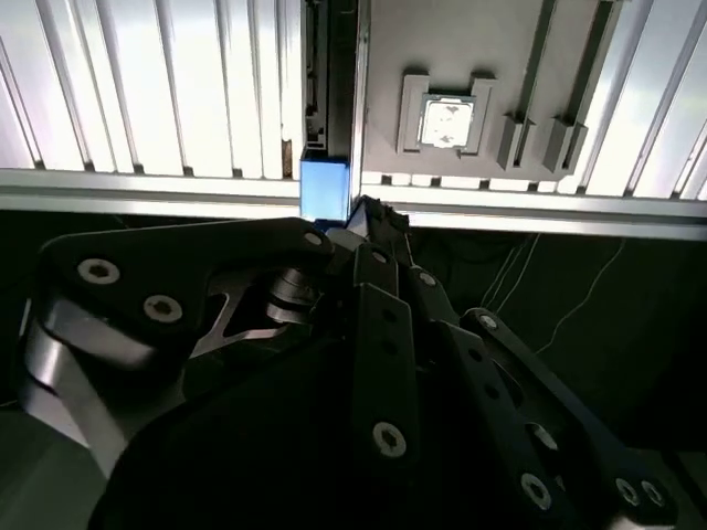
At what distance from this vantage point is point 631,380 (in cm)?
169.7

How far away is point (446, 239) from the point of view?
4.347ft

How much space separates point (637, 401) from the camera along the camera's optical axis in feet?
5.80

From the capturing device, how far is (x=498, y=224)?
1.216ft

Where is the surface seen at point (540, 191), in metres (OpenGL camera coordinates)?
(0.155, 0.058, -0.357)

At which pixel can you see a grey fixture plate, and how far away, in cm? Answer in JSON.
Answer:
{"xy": [465, 44], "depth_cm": 29.0}

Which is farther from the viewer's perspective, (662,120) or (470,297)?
(470,297)

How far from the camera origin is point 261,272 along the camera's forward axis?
0.330 feet

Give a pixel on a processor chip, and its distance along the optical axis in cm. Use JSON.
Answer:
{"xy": [447, 118], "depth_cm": 30.5}

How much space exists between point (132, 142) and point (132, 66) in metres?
0.06

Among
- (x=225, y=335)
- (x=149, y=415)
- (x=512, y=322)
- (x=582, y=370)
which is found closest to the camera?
(x=149, y=415)

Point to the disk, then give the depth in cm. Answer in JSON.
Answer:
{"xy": [324, 188], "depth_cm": 18.5}

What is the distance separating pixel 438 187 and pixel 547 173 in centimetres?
8.4

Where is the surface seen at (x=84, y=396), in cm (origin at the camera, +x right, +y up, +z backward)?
(-4.2, -2.1, -6.8)

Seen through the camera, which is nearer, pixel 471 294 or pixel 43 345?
pixel 43 345

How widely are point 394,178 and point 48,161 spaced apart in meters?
0.28

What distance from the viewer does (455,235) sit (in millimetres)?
1322

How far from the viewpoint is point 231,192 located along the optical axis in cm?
36.0

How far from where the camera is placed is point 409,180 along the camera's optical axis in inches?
13.86

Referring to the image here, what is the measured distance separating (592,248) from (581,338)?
1.246ft
